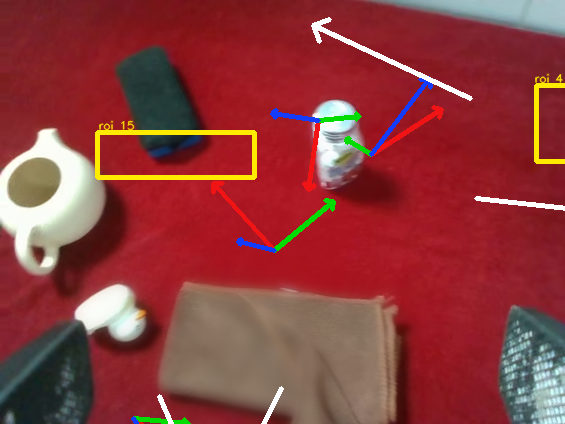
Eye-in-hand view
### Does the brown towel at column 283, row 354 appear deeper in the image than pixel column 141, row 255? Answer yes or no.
no

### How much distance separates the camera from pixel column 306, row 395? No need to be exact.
14in

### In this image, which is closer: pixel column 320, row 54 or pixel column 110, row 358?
pixel column 110, row 358

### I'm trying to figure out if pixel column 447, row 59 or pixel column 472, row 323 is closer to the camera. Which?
pixel column 472, row 323

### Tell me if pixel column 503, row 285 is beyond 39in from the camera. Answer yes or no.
no

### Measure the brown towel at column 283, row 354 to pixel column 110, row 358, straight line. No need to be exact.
6in

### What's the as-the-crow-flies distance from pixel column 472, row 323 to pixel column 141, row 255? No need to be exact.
11in

